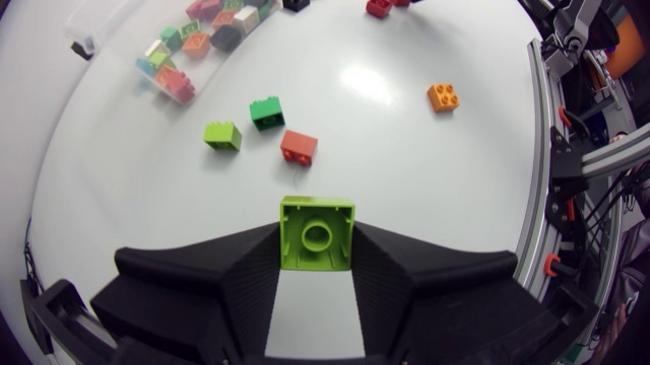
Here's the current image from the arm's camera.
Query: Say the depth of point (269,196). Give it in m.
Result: 0.232
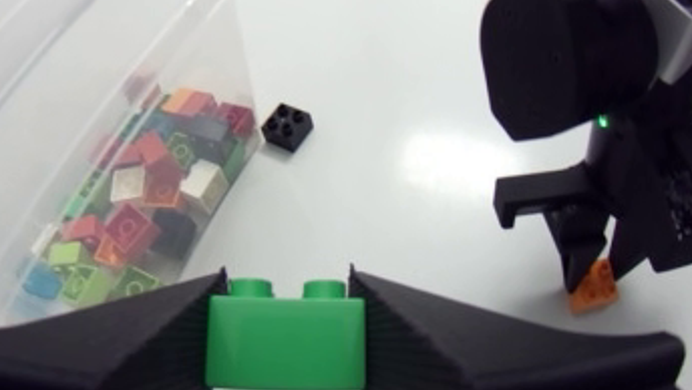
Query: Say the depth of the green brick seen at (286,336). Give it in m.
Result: 0.084
